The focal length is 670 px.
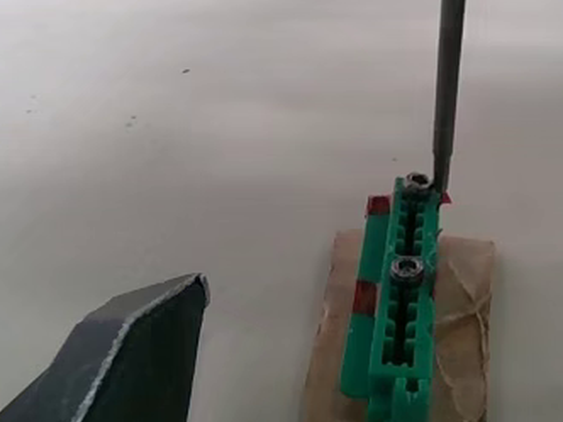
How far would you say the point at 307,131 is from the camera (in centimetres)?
16.5

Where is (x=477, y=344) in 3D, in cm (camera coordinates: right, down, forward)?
(3.1, 2.1, 10.4)

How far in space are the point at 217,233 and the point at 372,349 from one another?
0.055 metres

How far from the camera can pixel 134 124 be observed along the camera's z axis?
0.174 meters

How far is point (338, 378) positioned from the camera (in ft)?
0.335

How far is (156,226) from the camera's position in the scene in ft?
0.466

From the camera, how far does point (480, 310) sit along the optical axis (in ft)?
0.357

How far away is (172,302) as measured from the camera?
0.091 metres

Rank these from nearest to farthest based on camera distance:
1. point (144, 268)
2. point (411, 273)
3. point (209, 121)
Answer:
1. point (411, 273)
2. point (144, 268)
3. point (209, 121)

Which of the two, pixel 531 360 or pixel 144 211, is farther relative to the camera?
pixel 144 211

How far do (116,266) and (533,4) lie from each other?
163mm

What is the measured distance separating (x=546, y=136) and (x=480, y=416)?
84mm

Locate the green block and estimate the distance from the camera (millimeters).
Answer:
(399, 314), 97 millimeters

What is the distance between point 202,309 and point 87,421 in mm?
37

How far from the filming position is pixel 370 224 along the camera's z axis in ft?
0.372

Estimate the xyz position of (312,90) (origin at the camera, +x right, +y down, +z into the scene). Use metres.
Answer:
(0.009, -0.032, 0.180)

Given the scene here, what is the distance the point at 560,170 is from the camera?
144mm

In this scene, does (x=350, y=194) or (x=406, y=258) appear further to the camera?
(x=350, y=194)
